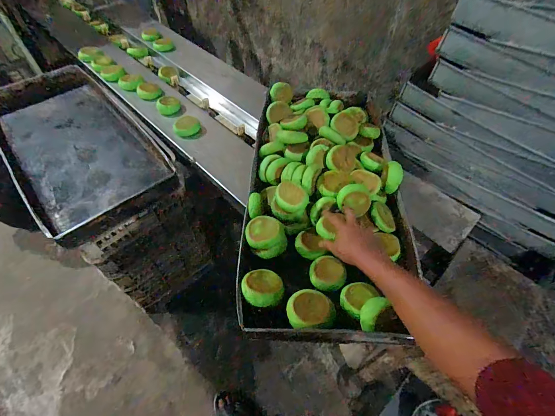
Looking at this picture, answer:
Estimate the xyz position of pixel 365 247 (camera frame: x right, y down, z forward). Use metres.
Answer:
(0.172, 0.078, 0.575)

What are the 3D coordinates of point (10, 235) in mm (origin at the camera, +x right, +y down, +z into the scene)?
(-1536, 157, 1691)

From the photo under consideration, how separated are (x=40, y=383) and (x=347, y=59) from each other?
209.7 centimetres

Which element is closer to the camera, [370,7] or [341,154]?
[341,154]

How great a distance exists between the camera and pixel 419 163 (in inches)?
35.49

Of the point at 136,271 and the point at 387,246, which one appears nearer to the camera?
the point at 387,246

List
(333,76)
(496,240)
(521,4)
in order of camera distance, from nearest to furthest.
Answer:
(521,4) < (496,240) < (333,76)

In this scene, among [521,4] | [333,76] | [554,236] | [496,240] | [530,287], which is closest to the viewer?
[521,4]

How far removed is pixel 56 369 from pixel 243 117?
4.640ft

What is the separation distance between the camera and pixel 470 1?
60.9 centimetres

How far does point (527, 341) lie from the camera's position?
612 mm

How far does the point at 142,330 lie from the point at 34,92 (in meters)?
1.130

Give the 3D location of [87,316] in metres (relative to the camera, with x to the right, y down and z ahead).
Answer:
(-0.951, 0.547, 1.471)

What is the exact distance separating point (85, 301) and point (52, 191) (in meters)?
0.892

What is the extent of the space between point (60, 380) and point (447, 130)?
5.929 feet

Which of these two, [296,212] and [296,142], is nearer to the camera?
[296,212]

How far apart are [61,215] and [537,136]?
1.203 metres

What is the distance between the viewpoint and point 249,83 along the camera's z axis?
1454mm

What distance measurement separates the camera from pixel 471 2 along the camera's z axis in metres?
0.608

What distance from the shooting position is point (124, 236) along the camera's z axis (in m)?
1.038

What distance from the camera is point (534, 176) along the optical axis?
698 mm

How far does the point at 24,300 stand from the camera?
60.53 inches

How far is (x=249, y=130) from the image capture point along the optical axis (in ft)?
3.374
